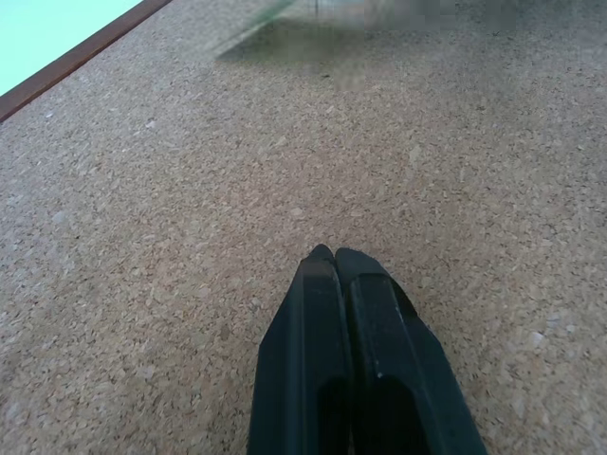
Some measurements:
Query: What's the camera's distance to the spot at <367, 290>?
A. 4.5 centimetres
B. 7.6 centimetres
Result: B. 7.6 centimetres
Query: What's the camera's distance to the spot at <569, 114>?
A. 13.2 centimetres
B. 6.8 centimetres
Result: A. 13.2 centimetres
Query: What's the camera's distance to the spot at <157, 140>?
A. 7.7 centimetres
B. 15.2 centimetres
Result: B. 15.2 centimetres
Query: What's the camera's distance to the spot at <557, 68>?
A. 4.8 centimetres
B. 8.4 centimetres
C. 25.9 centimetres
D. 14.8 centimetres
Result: D. 14.8 centimetres
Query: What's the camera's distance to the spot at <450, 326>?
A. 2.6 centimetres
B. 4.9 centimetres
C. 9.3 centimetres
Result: C. 9.3 centimetres
